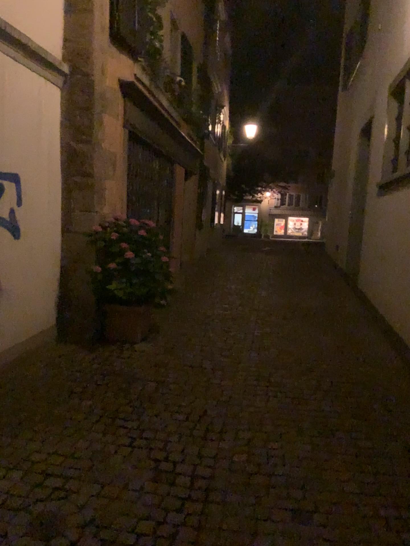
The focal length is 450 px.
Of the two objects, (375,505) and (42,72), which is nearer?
(375,505)

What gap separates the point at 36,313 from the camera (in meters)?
4.24

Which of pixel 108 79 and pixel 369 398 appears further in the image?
pixel 108 79

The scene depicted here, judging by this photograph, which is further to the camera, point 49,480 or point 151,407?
point 151,407

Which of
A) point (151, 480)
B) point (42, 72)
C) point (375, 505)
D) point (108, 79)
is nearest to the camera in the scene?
point (375, 505)

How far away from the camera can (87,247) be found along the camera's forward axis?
457 centimetres

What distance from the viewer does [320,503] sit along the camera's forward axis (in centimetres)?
234

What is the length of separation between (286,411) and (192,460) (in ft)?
3.06

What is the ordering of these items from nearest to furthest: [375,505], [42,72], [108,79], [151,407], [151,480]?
1. [375,505]
2. [151,480]
3. [151,407]
4. [42,72]
5. [108,79]

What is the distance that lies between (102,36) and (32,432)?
375 centimetres

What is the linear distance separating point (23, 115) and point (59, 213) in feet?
3.30

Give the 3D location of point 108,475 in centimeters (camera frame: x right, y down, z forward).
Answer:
(-53, 116, 252)

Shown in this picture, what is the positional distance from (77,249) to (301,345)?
2.52 m

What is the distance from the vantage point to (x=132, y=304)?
477 centimetres

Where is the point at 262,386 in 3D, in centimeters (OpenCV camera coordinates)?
(49, 100, 381)

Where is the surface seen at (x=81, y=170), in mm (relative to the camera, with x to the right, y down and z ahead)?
(-1220, -957, 4492)

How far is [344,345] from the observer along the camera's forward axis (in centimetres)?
482

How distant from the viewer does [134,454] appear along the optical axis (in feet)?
8.97

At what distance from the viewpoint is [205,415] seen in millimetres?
3270

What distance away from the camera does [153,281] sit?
4.69 metres

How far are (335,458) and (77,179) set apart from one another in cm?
336

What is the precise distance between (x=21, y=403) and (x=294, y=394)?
2.07 metres

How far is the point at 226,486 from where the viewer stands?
2490 millimetres
